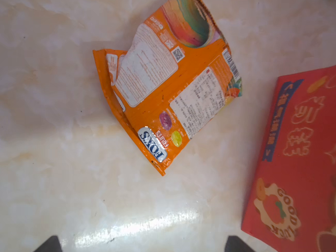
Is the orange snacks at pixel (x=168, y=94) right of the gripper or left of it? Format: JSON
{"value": "right"}
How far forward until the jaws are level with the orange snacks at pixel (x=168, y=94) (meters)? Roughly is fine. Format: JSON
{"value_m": 0.11}
